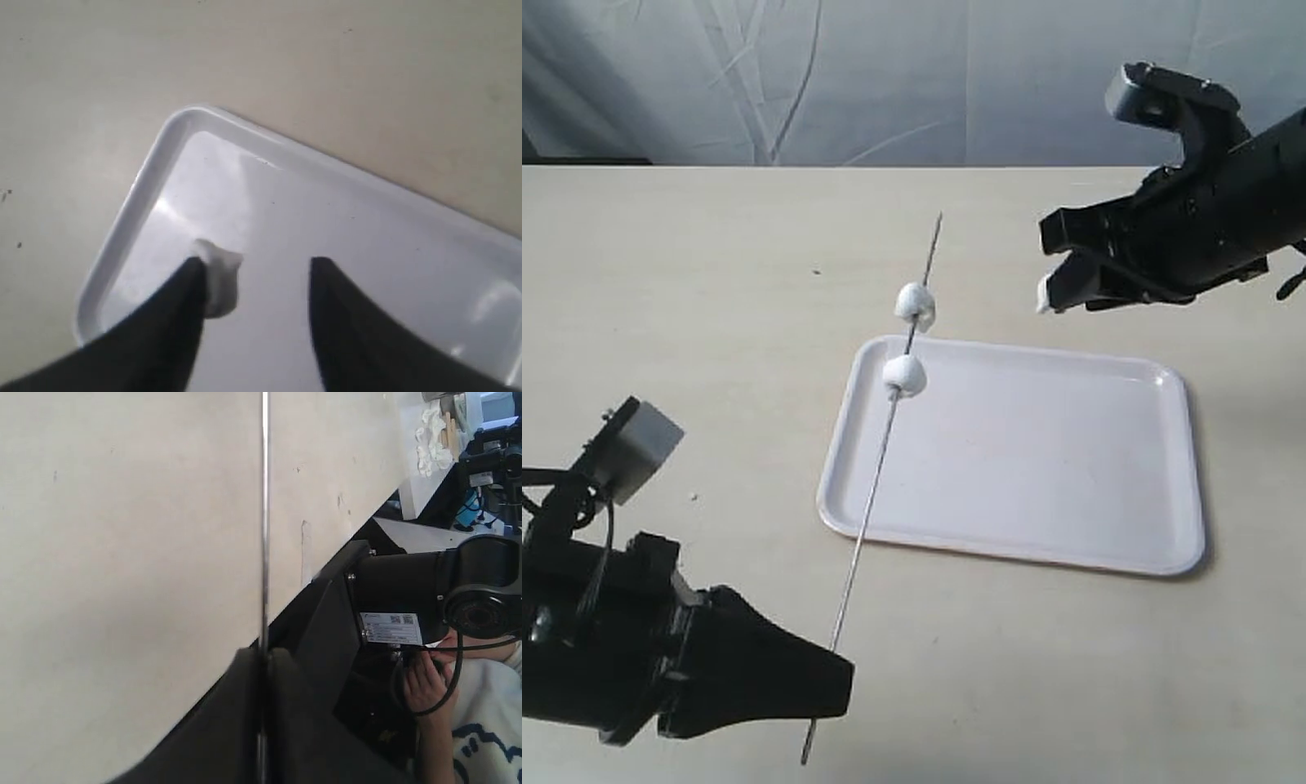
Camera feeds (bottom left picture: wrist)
Comparing the spot at 155,664 and the spot at 285,748, the more distant object is the spot at 155,664.
The photo places the spot at 357,488 at a depth of fifty-five centimetres.
The distance between the lens and the spot at 511,712 is ninety-three centimetres.
The photo places the spot at 324,472 at a depth of forty-seven centimetres.
For the spot at 355,634 versus the spot at 474,464, closer to the camera is the spot at 355,634.
